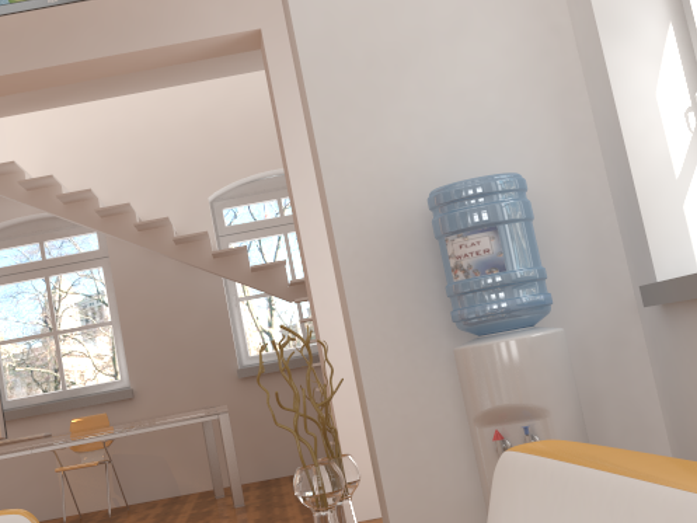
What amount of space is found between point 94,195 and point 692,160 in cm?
663

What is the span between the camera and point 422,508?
4925 mm

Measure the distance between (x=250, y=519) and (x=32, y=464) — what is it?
136 inches

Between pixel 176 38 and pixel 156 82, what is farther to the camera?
pixel 156 82

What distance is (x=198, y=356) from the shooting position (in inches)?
443

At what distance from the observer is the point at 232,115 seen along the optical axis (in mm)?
11479

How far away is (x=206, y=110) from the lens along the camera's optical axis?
37.6 ft

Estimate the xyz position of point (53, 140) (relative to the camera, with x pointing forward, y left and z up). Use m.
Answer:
(11.33, 2.74, 1.12)

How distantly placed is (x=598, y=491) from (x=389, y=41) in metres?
3.10

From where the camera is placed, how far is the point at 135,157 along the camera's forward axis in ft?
37.3

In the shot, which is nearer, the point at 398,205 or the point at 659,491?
the point at 659,491

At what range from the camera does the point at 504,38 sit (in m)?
5.12

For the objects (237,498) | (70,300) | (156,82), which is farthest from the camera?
(70,300)

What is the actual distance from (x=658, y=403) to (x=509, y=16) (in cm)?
165

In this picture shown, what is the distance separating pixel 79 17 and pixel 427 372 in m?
3.71

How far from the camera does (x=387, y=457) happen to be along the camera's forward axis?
493 centimetres

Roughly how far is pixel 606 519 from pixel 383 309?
2800 millimetres

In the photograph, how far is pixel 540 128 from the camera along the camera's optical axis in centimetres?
509

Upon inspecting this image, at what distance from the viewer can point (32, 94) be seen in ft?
31.4

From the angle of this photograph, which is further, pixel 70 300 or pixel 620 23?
pixel 70 300

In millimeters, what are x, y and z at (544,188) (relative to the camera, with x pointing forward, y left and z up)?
(5073, -781, 296)

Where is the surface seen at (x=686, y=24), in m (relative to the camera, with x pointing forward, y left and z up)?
(4.86, -1.29, 0.91)

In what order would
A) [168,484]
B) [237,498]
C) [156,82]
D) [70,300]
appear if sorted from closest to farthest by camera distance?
[237,498] → [156,82] → [168,484] → [70,300]
